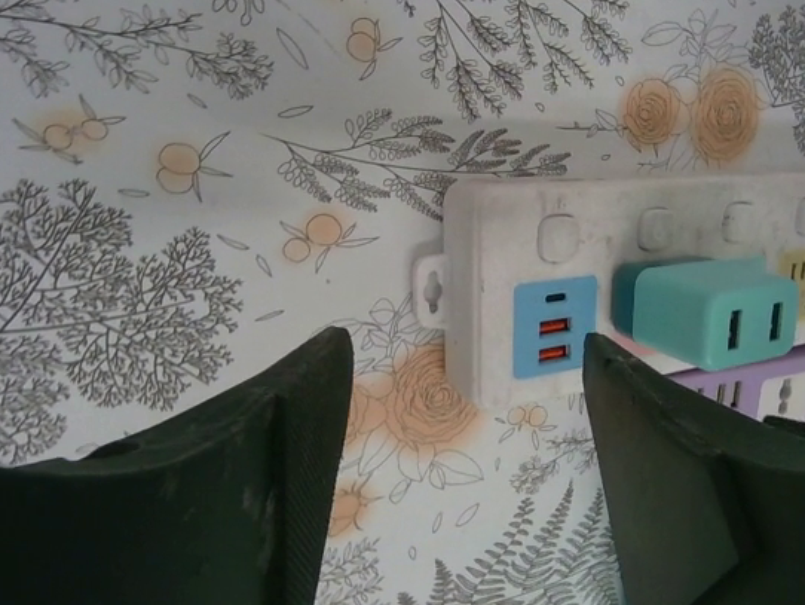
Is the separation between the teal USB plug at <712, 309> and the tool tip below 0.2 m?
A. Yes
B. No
A

